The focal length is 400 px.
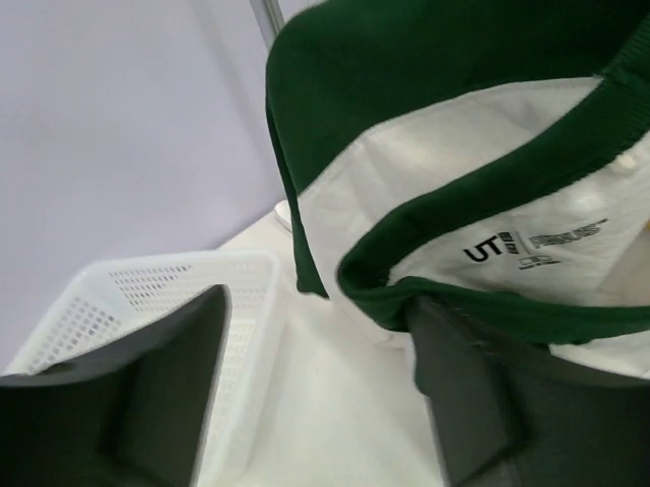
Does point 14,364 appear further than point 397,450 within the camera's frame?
Yes

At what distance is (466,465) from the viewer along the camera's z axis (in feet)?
0.315

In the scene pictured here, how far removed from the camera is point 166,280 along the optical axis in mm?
541

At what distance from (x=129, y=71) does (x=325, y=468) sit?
1.646ft

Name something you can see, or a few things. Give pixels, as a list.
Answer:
- t-shirt (477, 171)

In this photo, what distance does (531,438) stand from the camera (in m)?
0.066

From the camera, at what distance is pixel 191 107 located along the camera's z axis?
536mm

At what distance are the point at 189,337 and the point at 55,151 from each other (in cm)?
50.1

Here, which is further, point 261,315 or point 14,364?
point 14,364

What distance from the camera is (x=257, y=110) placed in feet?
1.917

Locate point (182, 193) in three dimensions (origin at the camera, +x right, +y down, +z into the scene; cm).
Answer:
(-21.8, -8.1, 59.6)

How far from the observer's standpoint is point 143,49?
0.473 metres

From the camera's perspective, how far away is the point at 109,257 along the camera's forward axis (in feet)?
1.939

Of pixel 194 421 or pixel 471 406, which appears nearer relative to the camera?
pixel 471 406

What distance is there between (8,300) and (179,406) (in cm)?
61.0

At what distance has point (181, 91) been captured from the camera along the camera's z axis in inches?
20.42

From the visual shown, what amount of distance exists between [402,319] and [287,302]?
1.297ft

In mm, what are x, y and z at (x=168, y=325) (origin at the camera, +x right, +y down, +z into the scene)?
(-41, 20, 102)
